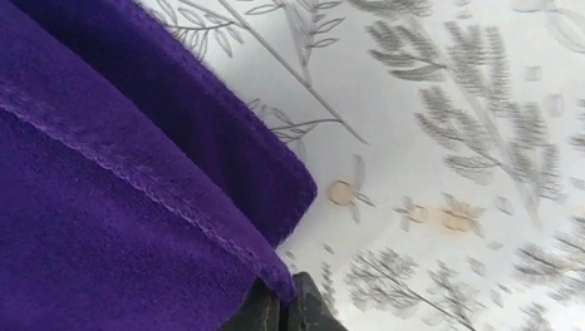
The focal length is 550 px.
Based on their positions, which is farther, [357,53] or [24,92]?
[357,53]

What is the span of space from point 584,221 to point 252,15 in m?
0.134

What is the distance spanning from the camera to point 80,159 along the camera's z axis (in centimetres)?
17.0

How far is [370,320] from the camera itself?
19.1cm

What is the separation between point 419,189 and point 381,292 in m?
0.039

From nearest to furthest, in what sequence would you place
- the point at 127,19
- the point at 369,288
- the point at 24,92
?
the point at 24,92 < the point at 127,19 < the point at 369,288

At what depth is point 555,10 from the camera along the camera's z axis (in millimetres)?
180

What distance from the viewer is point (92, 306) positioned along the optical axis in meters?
0.177

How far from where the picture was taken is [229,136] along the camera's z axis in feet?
0.577

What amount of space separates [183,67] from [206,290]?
71mm

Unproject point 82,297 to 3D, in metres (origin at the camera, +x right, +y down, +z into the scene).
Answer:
(-0.070, 0.044, 0.177)

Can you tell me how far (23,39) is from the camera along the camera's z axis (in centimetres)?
14.1

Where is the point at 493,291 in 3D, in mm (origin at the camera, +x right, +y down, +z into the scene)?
(72, 45, 192)

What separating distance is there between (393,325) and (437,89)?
8.4cm

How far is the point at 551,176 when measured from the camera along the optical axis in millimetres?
187

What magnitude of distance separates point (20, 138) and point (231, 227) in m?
0.081

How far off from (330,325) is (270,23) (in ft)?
0.352

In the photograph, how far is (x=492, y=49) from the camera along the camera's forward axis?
18.0 cm

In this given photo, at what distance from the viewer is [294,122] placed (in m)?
0.180

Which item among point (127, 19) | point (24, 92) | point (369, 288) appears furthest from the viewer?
point (369, 288)

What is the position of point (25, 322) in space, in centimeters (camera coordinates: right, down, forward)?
(-9.0, 5.3, 17.8)

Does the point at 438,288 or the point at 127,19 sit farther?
the point at 438,288
